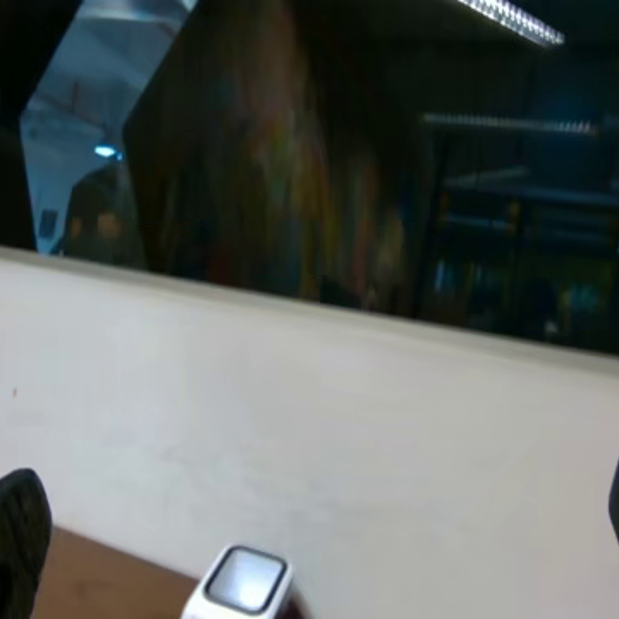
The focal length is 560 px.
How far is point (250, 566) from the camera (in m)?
0.606
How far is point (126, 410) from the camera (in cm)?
76.3
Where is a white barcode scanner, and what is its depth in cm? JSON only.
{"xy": [241, 590], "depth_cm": 57.5}
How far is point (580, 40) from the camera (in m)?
0.623
